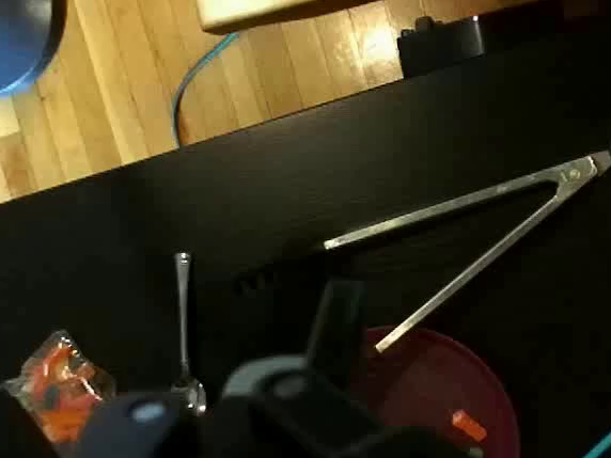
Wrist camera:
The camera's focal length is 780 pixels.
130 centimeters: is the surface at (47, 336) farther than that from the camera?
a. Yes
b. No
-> b
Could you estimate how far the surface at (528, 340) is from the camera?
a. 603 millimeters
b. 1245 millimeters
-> a
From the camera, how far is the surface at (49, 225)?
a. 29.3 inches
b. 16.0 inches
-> a
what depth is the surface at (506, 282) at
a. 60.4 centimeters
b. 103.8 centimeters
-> a
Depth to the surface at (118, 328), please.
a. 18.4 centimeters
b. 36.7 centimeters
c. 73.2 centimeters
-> c
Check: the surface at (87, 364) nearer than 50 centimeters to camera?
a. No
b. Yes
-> a
